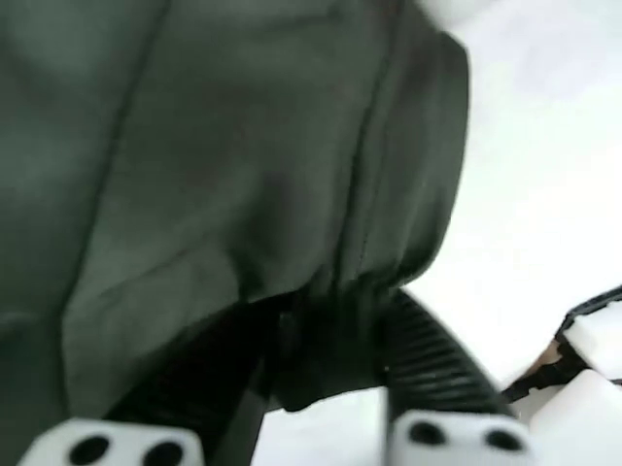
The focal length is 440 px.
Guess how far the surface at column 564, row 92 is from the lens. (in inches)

Somewhere near 4.1 in.

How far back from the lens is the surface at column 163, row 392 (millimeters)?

The surface at column 163, row 392 sits about 87 mm away.

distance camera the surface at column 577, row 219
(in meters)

I'd say 0.134 m.

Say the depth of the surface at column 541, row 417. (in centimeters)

Estimated at 18.8 cm.

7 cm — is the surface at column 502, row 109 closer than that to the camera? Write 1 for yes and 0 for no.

0

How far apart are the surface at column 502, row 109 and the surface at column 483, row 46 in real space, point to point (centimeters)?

The distance is about 1.7 cm.

